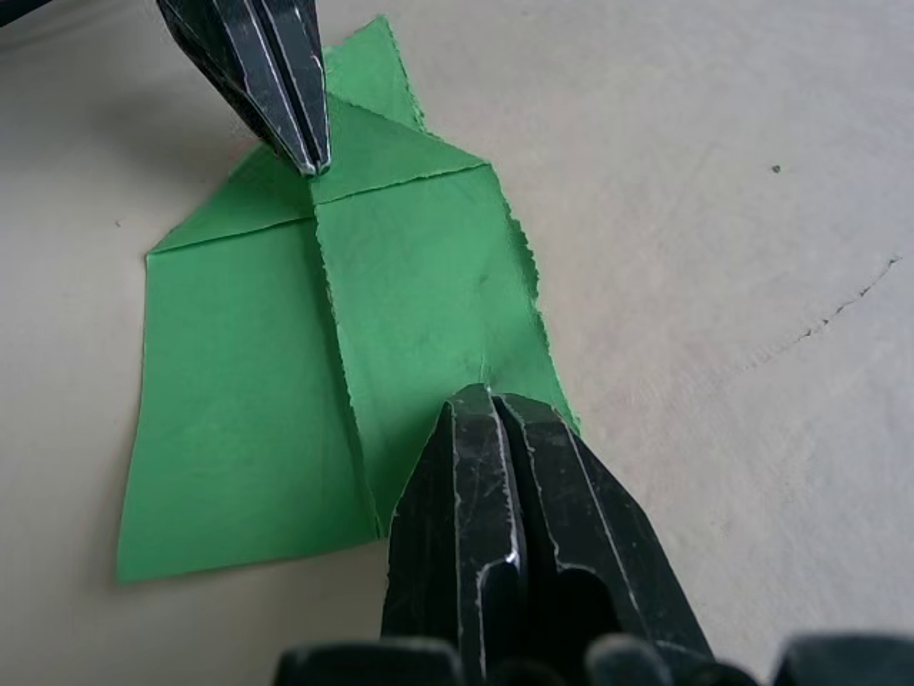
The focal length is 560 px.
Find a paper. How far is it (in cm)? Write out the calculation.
Location: (322, 310)
Opposite edges: (138, 432), (504, 198)
Span in the image = sqrt((504 - 138)^2 + (432 - 198)^2) = 434 px
Real span: about 9.4 cm
Depth = focal length * real span / span in the image = 560 * 9.4 / 434 = 12.1 cm
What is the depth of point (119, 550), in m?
0.102
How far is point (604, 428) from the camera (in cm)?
10.5
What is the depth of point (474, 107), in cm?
14.9
